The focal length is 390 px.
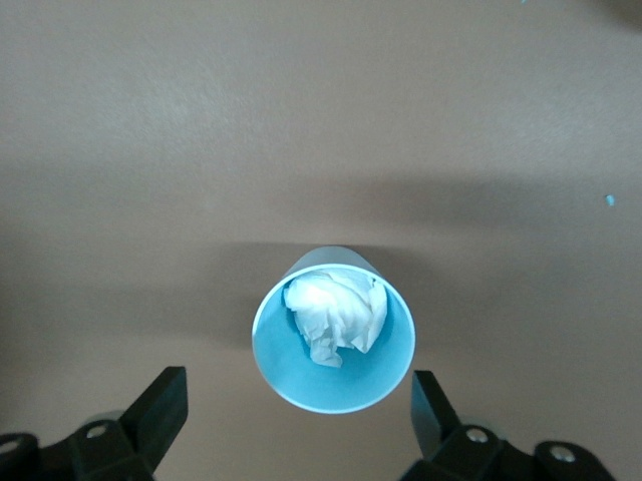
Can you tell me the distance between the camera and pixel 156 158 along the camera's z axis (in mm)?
250

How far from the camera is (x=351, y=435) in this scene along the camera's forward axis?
29.5cm

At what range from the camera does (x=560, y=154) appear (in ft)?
0.811

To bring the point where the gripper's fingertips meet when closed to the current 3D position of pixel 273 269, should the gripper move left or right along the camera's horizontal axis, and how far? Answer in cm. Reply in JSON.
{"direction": "left", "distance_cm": 2.4}

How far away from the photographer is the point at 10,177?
0.253 metres

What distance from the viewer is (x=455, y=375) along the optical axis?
283 millimetres

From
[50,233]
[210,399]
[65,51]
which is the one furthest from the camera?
[210,399]

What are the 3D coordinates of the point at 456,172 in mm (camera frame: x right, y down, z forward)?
(86, -46, 250)

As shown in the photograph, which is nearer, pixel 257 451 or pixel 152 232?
pixel 152 232

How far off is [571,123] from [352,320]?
0.606 feet

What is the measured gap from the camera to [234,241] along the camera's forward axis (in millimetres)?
261

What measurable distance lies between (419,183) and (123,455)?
8.43 inches

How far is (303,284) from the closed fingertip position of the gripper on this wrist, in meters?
0.076

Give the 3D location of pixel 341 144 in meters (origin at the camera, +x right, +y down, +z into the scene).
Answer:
(0.011, -0.064, 0.247)

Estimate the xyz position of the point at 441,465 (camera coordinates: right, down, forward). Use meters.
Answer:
(0.027, 0.050, 0.087)

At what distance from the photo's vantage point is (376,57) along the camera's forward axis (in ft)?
0.772

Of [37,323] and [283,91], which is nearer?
[283,91]

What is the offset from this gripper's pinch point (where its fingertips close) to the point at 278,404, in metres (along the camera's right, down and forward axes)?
(-0.024, 0.057, 0.125)

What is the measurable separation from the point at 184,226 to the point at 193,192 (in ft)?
0.079

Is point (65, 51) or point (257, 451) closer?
point (65, 51)

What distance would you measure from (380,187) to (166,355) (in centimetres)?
19.4

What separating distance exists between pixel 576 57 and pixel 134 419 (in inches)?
11.53

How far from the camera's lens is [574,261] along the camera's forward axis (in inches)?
10.35

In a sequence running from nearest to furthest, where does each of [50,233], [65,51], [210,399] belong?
[65,51] → [50,233] → [210,399]

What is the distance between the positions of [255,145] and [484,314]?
0.194m

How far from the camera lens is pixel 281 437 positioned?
0.971ft

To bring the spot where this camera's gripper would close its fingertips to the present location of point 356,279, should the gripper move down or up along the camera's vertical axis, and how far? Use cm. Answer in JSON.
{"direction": "up", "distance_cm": 4.2}
